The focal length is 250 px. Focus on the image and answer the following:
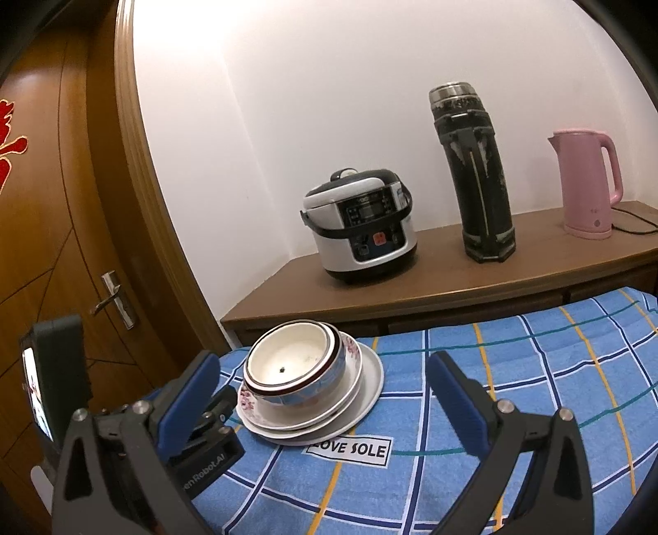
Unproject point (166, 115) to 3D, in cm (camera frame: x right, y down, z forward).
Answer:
(-38.9, -41.7, 43.9)

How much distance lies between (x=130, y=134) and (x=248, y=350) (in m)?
0.543

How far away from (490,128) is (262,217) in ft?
2.212

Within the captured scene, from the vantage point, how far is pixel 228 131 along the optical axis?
0.654m

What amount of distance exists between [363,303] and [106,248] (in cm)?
64.1

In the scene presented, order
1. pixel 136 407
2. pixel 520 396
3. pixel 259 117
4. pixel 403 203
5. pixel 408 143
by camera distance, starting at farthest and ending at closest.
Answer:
pixel 259 117 → pixel 408 143 → pixel 403 203 → pixel 520 396 → pixel 136 407

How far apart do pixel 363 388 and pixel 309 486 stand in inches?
5.71

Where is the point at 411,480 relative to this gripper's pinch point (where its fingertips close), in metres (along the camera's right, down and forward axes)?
(0.081, 0.145, 0.037)

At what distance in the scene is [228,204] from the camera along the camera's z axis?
0.639 metres

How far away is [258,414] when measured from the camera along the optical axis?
280mm

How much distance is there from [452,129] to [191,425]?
0.481 meters

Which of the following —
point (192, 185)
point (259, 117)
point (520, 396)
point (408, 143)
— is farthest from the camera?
point (259, 117)

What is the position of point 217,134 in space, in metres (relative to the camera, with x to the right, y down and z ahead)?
(-0.309, -0.437, 0.609)

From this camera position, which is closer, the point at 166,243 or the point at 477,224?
the point at 477,224

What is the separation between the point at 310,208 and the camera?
1.554 feet

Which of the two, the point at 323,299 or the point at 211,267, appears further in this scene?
the point at 211,267

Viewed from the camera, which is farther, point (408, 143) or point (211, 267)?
point (408, 143)

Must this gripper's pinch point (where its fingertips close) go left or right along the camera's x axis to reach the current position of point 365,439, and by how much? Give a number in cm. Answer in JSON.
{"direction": "right", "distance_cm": 4.6}

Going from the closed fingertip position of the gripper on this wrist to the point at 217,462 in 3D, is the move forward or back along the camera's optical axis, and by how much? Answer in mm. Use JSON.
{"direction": "back", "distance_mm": 31}

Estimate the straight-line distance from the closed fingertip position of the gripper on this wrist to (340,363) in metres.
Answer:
0.139

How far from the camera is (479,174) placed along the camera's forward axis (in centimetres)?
31.8

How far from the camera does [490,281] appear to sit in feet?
1.099

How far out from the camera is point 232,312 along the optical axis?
0.583 metres

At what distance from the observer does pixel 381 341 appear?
381mm

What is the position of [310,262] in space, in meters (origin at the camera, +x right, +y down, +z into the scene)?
(-0.034, -0.060, 0.777)

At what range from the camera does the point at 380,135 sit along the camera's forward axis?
62.8 cm

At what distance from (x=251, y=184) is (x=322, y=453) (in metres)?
0.748
